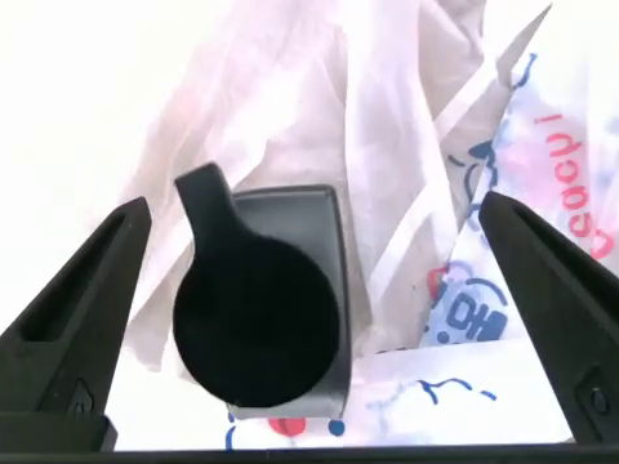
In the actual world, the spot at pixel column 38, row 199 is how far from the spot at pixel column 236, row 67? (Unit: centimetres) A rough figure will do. 11
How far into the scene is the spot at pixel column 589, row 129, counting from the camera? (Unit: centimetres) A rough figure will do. 19
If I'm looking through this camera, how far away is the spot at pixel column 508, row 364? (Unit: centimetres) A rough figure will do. 15
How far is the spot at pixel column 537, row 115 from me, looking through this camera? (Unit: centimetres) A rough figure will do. 20
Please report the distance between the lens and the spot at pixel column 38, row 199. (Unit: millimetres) 170
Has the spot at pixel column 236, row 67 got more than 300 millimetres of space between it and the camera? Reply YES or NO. NO
